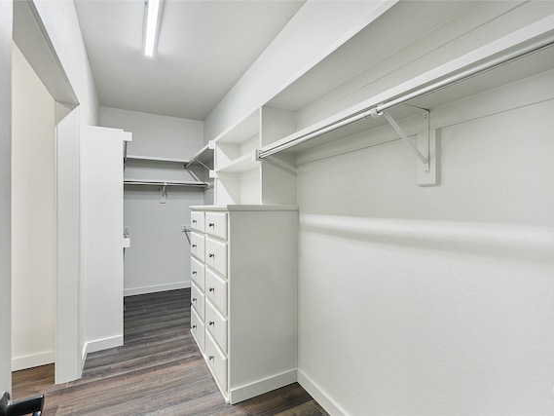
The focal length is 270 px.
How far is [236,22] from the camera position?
6.99ft

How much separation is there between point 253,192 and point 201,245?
0.68 metres

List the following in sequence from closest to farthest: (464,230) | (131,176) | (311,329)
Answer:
(464,230) → (311,329) → (131,176)

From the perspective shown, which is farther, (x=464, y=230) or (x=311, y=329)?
(x=311, y=329)

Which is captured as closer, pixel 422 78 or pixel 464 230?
pixel 422 78

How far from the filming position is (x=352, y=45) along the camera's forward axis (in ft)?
3.86

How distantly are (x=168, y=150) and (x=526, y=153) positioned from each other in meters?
4.14

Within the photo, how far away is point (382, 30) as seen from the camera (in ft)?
3.55

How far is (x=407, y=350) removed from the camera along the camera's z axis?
1231 millimetres

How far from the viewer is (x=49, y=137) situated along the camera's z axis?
7.30ft

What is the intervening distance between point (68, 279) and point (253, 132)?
1.81m

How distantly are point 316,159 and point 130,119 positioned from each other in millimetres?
3289

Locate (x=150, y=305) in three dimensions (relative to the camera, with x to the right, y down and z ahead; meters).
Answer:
(-1.62, 1.24, 3.45)

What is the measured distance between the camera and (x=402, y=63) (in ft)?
4.02

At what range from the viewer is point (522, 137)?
2.88ft

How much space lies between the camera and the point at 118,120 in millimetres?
3797

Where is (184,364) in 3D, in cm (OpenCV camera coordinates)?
(-74, 126, 217)

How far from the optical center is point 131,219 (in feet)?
12.7

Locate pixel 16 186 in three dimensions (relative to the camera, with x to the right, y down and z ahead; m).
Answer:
(-2.06, -0.17, 2.12)

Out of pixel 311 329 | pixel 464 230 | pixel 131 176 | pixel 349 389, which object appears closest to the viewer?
pixel 464 230

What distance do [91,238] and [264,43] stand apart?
2.28m

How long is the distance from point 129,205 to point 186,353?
2391 millimetres

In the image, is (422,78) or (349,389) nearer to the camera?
(422,78)
